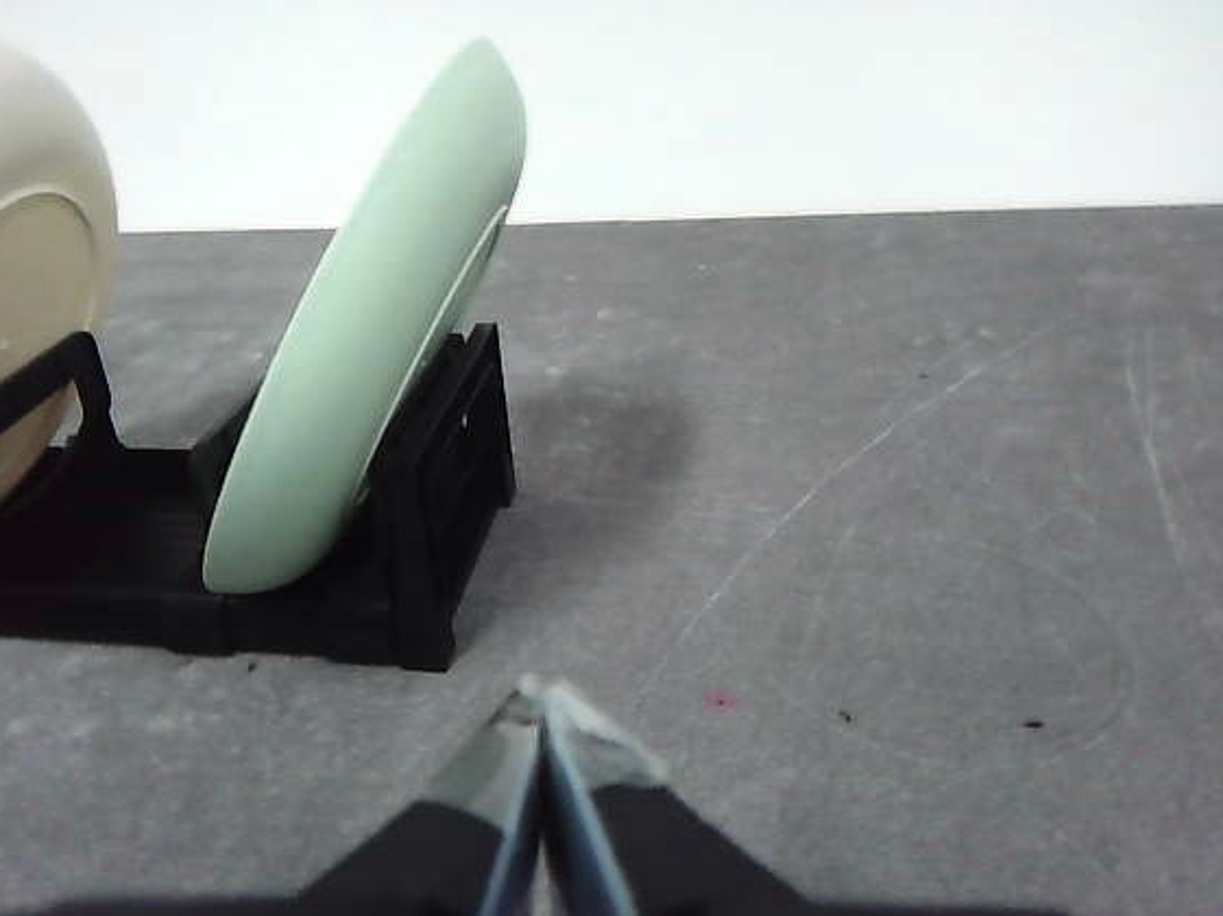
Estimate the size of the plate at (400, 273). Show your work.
Physical span ≈ 17.9 cm
Opposite edges: (220, 592), (509, 75)
Apparent span = sqrt((509 - 220)^2 + (592 - 75)^2) = 592 px
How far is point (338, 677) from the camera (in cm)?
33.4
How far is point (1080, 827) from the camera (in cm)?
25.9
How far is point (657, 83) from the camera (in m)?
0.685
